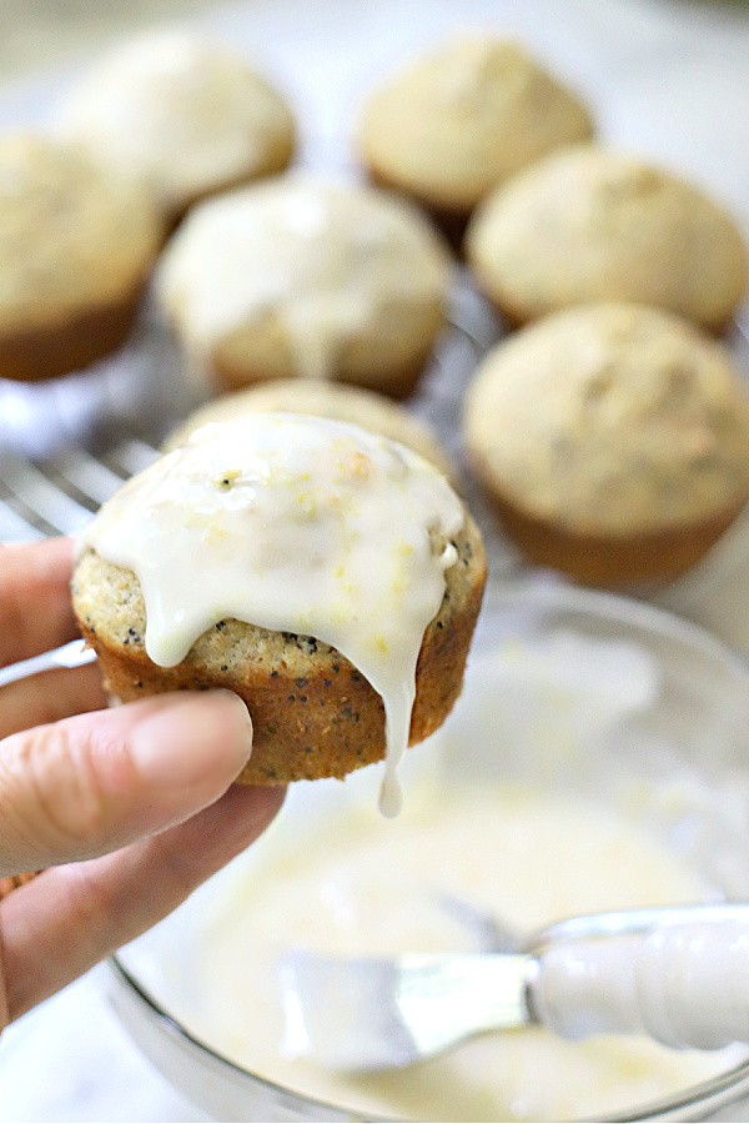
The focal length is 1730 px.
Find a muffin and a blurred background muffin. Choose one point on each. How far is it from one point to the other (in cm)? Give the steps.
Muffin: pixel (290, 590), depth ≈ 25.5 cm
Blurred background muffin: pixel (307, 285), depth ≈ 45.7 cm
Gap across the image ≈ 7.7 cm
Depth gap = 45.7 - 25.5 = 20.2 cm
Total distance = sqrt(gap across the image^2 + depth gap^2) = sqrt(7.7^2 + 20.2^2) = 21.6 cm
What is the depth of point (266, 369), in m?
0.461
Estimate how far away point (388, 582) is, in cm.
25.8
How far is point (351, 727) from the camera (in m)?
0.271
